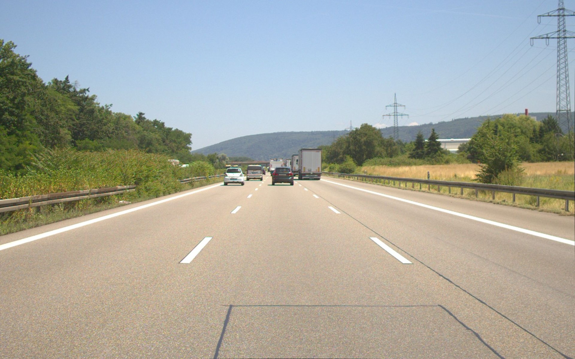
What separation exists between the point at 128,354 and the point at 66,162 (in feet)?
95.4

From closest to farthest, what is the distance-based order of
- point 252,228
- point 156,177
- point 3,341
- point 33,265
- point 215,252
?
point 3,341 < point 33,265 < point 215,252 < point 252,228 < point 156,177

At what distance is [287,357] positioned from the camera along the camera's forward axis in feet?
26.6

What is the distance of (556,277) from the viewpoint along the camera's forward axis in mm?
14296

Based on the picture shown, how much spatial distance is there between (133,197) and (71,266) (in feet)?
89.1

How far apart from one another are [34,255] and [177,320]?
7.76 meters

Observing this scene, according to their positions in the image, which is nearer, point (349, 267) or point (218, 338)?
point (218, 338)

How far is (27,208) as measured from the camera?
25.9m

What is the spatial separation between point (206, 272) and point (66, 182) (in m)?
18.7

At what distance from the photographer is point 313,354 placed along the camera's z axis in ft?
27.1

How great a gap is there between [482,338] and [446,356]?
0.98 metres

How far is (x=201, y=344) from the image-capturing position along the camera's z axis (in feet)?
28.7

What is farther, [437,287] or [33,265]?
[33,265]

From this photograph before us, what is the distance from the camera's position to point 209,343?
8957 millimetres

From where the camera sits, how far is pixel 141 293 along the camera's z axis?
1235 cm

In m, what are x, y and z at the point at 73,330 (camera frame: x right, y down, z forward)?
(-1.99, 1.44, 9.63)

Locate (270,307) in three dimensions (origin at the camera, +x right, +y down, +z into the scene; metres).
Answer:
(-0.16, 1.43, 11.22)

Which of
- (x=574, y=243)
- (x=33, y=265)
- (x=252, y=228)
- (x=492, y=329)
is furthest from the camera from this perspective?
(x=252, y=228)

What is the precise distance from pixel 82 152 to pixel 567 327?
100ft

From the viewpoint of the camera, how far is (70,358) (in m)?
8.08

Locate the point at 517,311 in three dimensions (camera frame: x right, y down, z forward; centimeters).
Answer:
(247, 144, 1095)

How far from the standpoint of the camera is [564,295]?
1243cm
